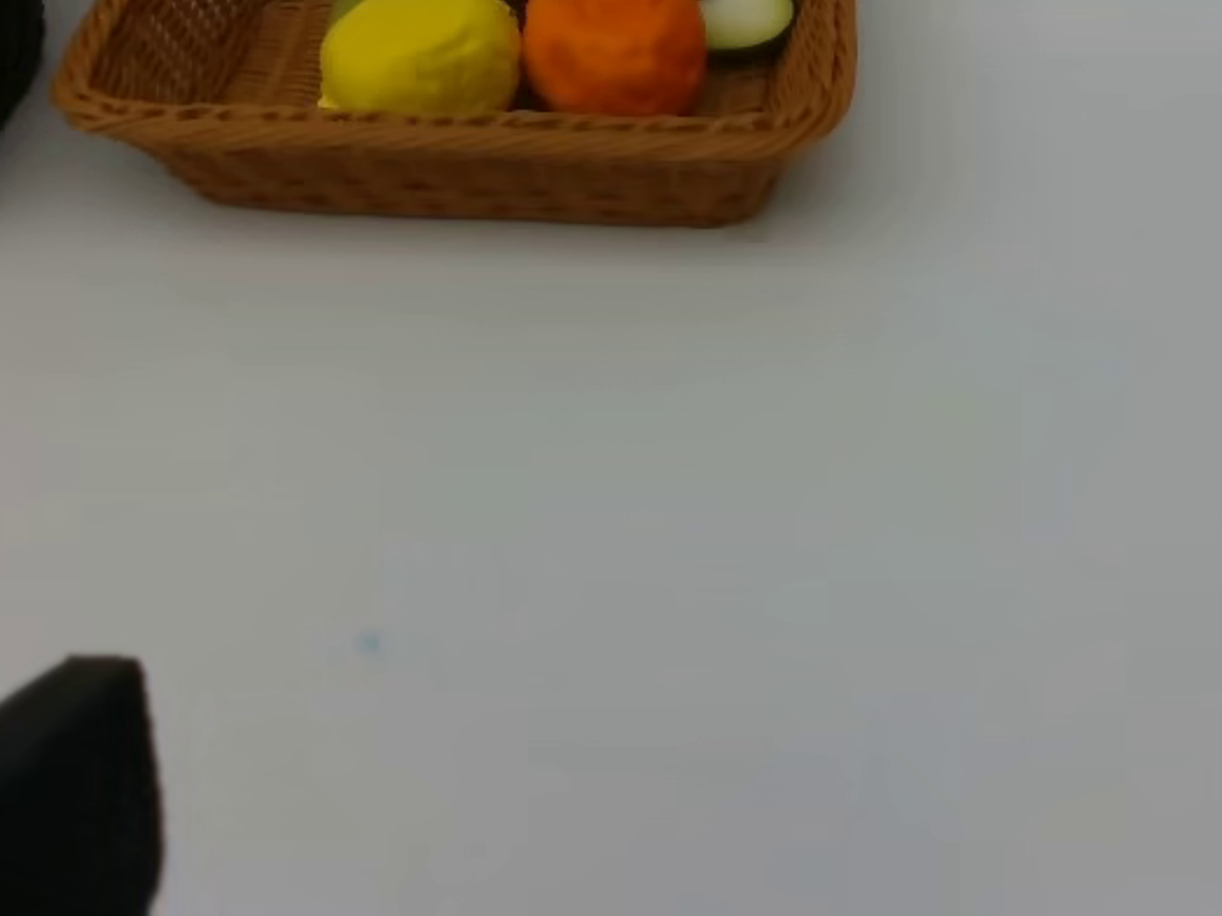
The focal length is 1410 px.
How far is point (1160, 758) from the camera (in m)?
0.402
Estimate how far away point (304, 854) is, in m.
0.393
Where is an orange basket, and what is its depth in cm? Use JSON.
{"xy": [470, 155], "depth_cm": 50.3}
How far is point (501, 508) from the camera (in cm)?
47.1
